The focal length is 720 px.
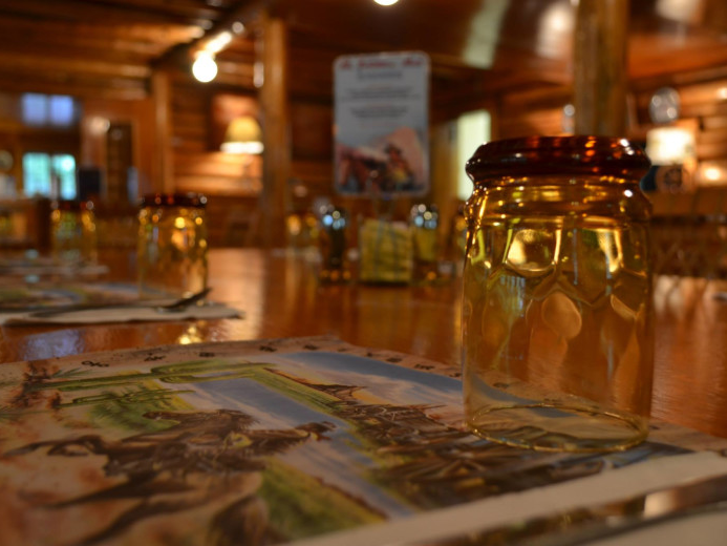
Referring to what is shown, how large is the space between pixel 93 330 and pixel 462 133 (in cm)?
1126

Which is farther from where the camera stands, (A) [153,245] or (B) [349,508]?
(A) [153,245]

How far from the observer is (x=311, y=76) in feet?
33.2

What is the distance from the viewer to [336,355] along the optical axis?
60 cm

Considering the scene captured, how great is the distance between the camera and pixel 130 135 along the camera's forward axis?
10.4 metres

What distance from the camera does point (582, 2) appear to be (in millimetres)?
3656

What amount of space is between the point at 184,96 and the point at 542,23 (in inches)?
201

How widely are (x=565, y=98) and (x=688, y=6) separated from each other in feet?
11.8

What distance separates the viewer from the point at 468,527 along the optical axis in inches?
9.9

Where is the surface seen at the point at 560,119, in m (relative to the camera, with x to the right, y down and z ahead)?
(2.73, -2.12, 9.89)

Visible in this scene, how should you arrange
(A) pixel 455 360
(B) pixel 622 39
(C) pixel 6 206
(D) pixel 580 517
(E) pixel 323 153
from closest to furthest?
(D) pixel 580 517 → (A) pixel 455 360 → (B) pixel 622 39 → (C) pixel 6 206 → (E) pixel 323 153

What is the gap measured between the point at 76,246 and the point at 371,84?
43.5 inches

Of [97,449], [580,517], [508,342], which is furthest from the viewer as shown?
[508,342]

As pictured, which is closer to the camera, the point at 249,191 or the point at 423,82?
the point at 423,82

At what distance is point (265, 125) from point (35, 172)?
14.9 m

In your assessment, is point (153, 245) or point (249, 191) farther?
point (249, 191)

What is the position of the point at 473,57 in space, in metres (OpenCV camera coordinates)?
(1.31, -2.57, 8.55)

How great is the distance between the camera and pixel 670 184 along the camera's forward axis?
8.56 meters

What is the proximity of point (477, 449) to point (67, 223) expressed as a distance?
202 centimetres

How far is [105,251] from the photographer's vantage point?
301 centimetres

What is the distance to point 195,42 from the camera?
7.86 metres

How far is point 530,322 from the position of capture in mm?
417

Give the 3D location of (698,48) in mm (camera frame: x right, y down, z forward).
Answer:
(3619, -2422, 7717)
